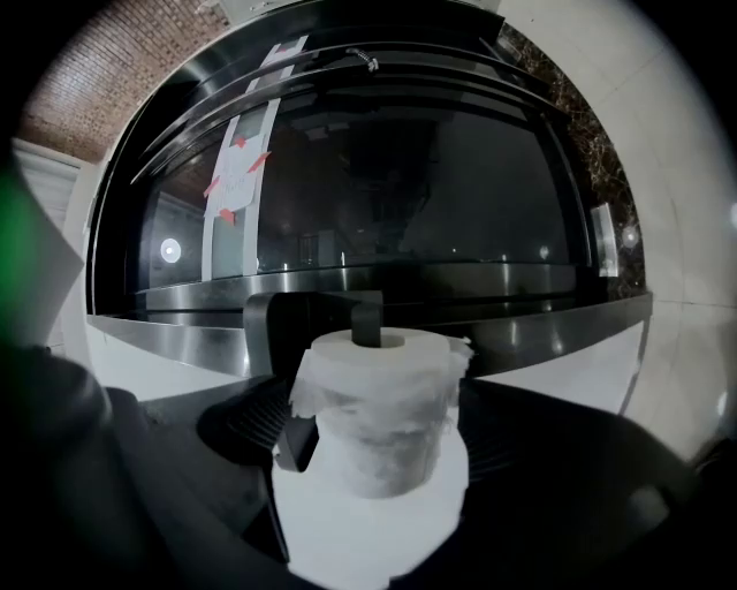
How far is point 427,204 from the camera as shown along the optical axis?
0.395 metres

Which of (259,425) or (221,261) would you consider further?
(221,261)

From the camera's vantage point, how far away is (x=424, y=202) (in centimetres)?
39.6

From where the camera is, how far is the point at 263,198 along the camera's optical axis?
16.75 inches

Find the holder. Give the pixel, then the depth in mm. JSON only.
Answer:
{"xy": [309, 317], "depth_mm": 197}

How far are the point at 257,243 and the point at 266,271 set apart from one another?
8.8cm

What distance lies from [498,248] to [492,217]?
85 millimetres

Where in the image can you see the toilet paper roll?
(380, 399)

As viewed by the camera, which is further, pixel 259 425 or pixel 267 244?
pixel 267 244

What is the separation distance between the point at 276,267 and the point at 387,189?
352 mm

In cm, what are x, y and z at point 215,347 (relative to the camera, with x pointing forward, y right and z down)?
(20.7, -23.4, 8.1)

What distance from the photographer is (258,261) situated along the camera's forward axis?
43.0 centimetres

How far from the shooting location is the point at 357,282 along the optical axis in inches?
16.05

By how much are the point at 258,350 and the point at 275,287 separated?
362 mm

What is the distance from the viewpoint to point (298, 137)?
0.415 metres

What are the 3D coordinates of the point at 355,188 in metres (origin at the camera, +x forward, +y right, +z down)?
(0.409, -0.037, -0.274)

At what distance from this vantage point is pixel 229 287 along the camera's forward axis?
1.403 feet

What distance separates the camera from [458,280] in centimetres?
39.1
